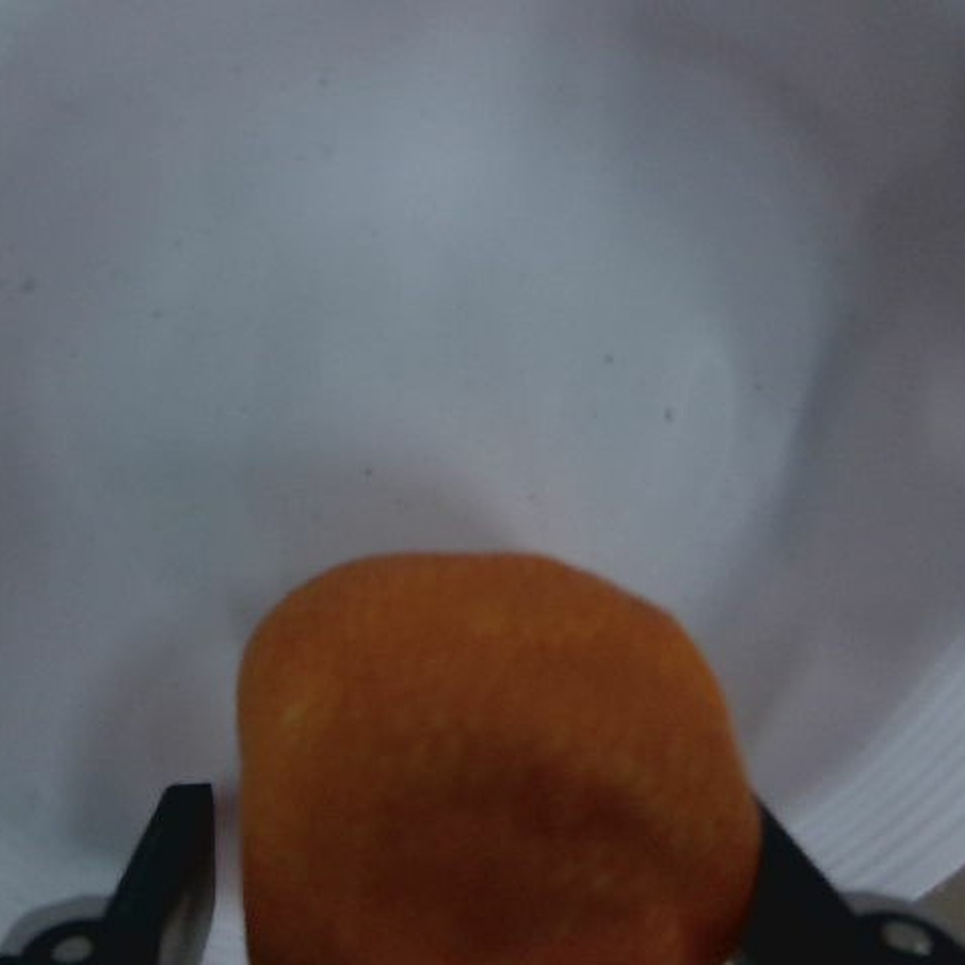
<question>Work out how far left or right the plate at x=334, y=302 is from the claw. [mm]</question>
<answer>18 millimeters left</answer>
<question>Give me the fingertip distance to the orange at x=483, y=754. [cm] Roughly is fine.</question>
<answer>5 centimeters</answer>
